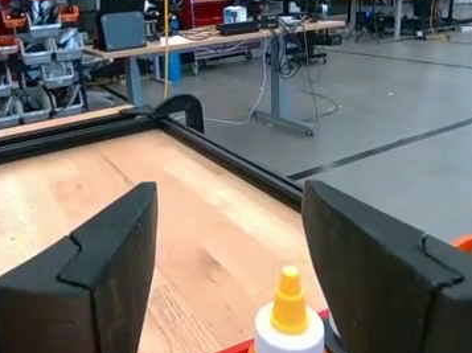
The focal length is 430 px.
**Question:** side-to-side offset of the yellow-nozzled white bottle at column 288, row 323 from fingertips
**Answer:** 0.028 m to the right

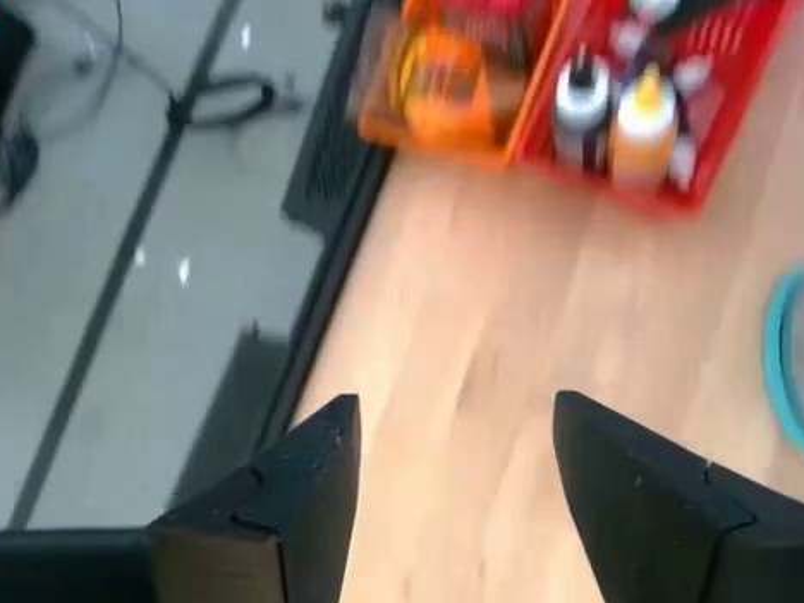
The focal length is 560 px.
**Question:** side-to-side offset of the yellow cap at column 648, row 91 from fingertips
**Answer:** 0.112 m to the right

